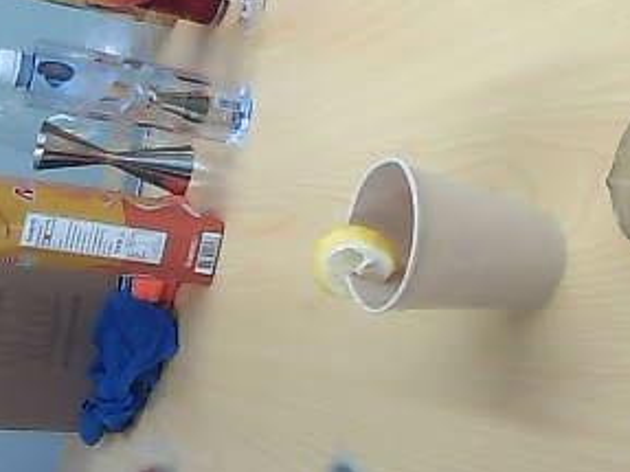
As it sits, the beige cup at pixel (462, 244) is 3.7 inches tall.
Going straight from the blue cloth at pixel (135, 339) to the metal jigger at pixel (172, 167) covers 7.4 inches.
